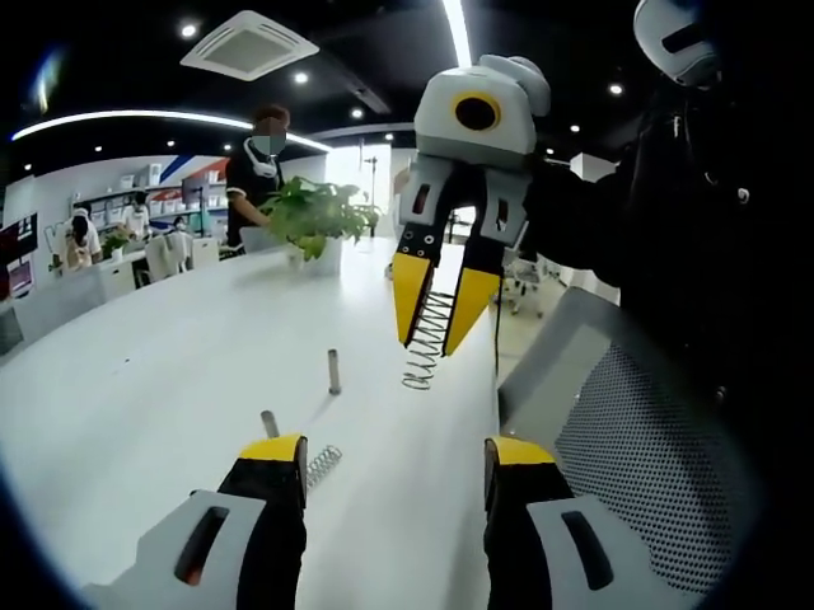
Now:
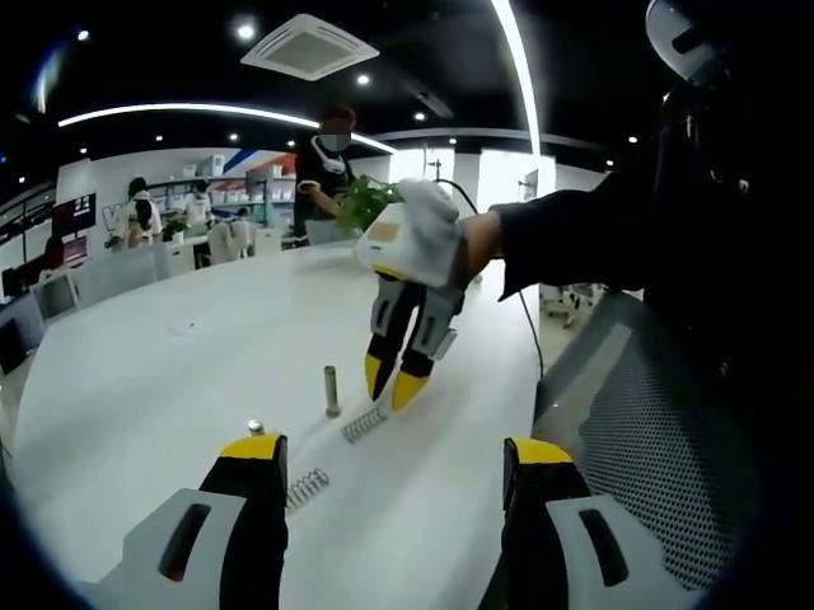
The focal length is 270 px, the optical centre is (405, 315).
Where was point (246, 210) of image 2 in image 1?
[182, 220]
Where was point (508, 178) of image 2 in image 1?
hidden
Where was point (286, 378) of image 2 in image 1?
[227, 416]
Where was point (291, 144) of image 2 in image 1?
[227, 148]
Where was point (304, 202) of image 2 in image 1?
[233, 210]
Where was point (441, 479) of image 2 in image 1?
[415, 519]
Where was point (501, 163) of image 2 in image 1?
hidden
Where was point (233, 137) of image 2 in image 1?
[170, 144]
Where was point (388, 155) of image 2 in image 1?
[324, 154]
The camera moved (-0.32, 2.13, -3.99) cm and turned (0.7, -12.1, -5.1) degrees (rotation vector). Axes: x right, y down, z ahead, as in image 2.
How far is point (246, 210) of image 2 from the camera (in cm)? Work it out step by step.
Match in image 1: (182, 220)
Lens distortion: too large to triangulate
Depth by eye ~ 372.3 cm
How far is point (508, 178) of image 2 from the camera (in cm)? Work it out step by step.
Match in image 1: hidden, so can't triangulate
Depth by eye ~ 445.6 cm
